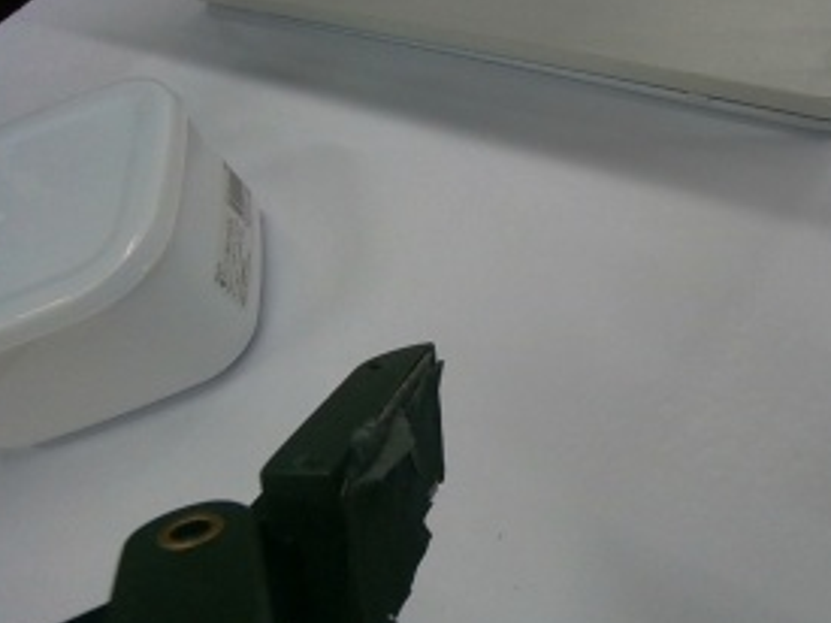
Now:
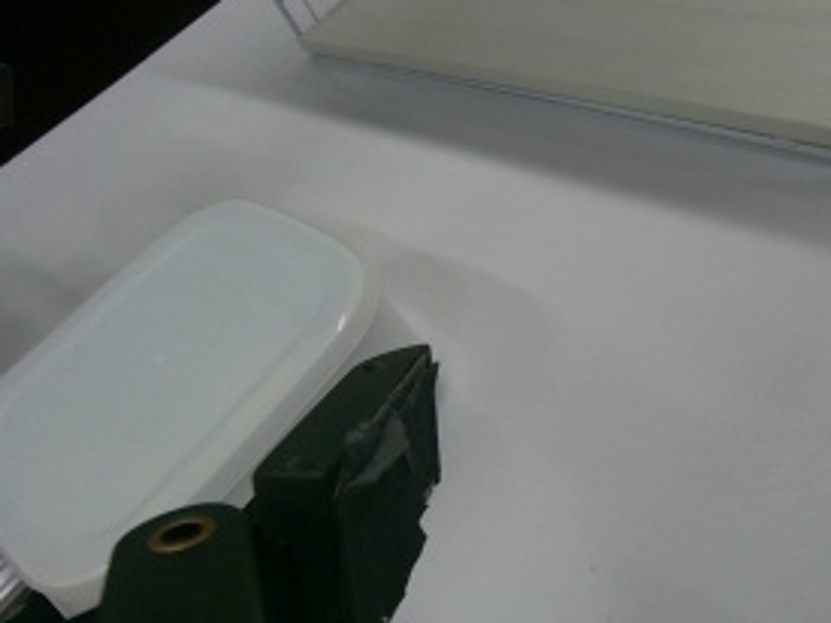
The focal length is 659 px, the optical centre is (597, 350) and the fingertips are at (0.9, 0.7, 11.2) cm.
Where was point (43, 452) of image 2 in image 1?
out of view
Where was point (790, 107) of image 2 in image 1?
[700, 60]
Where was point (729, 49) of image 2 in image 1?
[642, 1]
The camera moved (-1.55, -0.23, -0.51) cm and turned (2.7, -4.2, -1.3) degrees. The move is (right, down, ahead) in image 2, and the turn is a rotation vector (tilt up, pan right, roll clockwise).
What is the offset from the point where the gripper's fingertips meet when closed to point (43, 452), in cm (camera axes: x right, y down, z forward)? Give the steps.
Match in image 1: out of view, so can't triangulate
Depth by eye ≈ 19.8 cm
Right of the camera ≈ -16.8 cm
Down from the camera ≈ 3.1 cm
From the fingertips = (right, down, depth) - fingertips = (-16.8, 3.1, 19.8) - (0.9, 0.7, 11.2) = (-17.7, 2.4, 8.6) cm
Between the fingers? no
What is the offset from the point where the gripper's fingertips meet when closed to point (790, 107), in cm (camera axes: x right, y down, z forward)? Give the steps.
Match in image 1: (700, 60)
Lens distortion: small
With the camera's turn undone = (700, 60) rotated by (-2.7, 4.2, 1.3) degrees = (754, 95)
Disparity in x = 754 - 790 = -36 px
Pixels from centre = 754 - 597 = 157 px
Depth = (focal length · move right - pixels from centre · move ahead) / disparity = (659 · (-1.55) - 157 · (-0.51)) / (-36) = (-1021.45 - (-80.07)) / (-36) = -941.38 / (-36) = 26.1 cm
Right of the camera = (x - centre x) · depth / focal length = (790 - 597) · 26.1 / 659 = 7.6 cm
Down from the camera = (y - centre y) · depth / focal length = (107 - 350) · 26.1 / 659 = -9.6 cm
From the fingertips = (right, down, depth) - fingertips = (7.6, -9.6, 26.1) - (0.9, 0.7, 11.2) = (6.7, -10.3, 14.9) cm
Between the fingers? no
